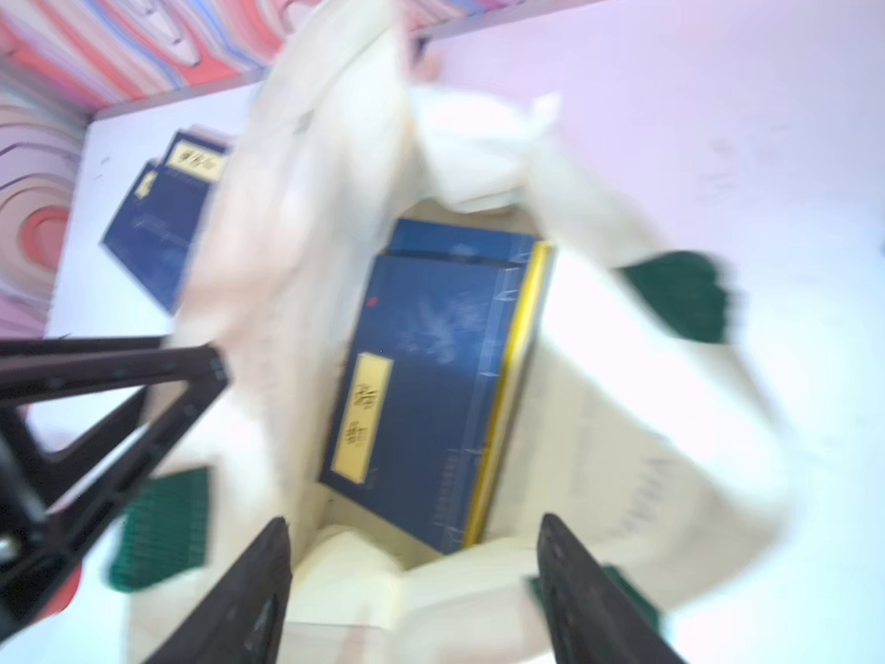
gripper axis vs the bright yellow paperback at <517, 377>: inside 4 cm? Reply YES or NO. NO
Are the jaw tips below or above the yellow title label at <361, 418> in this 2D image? below
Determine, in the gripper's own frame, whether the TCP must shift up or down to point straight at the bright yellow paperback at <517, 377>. down
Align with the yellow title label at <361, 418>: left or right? left
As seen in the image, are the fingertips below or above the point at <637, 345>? below
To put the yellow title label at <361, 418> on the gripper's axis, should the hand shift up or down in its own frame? down
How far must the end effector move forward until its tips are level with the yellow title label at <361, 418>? about 17.8 cm
